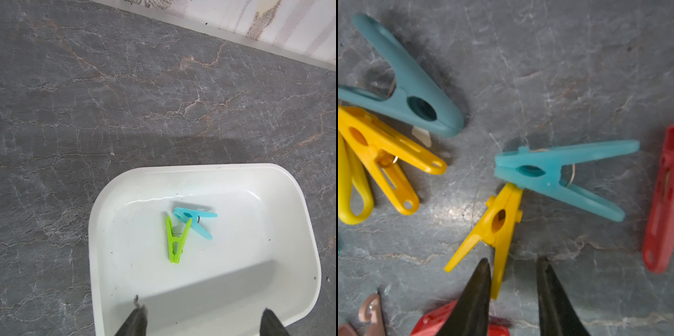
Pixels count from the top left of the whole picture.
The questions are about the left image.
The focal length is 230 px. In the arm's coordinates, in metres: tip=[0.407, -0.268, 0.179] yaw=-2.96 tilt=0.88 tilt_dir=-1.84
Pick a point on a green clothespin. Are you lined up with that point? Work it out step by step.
Green clothespin: pixel (176, 240)
Spot straight below the gripper: (128, 286)
Error right in the picture ≈ 0.045 m
Error up in the picture ≈ 0.044 m
Picture right, in the arm's axes = (cos(yaw), sin(yaw)) = (cos(-2.96), sin(-2.96)) = (-0.984, -0.181)
Picture up, in the arm's axes = (-sin(yaw), cos(yaw)) = (0.181, -0.984)
Move = error right × picture right + error up × picture up = 0.045 × (-0.984, -0.181) + 0.044 × (0.181, -0.984) = (-0.036, -0.051) m
New position = tip + move = (0.407, -0.268) + (-0.036, -0.051) = (0.371, -0.319) m
Distance to move = √((-0.036)² + (-0.051)²) = 0.062 m
Lined up (within 0.02 m)? 0.062 ≥ 0.02, so no
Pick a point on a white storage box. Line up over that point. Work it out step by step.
White storage box: pixel (306, 235)
Spot straight below the gripper: (128, 286)
Error right in the picture ≈ 0.193 m
Error up in the picture ≈ 0.050 m
Picture right, in the arm's axes = (cos(yaw), sin(yaw)) = (cos(-2.96), sin(-2.96)) = (-0.984, -0.181)
Picture up, in the arm's axes = (-sin(yaw), cos(yaw)) = (0.181, -0.984)
Move = error right × picture right + error up × picture up = 0.193 × (-0.984, -0.181) + 0.050 × (0.181, -0.984) = (-0.181, -0.084) m
New position = tip + move = (0.407, -0.268) + (-0.181, -0.084) = (0.226, -0.352) m
Distance to move = √((-0.181)² + (-0.084)²) = 0.200 m
Lined up before moving (within 0.02 m)? 0.200 ≥ 0.02, so no
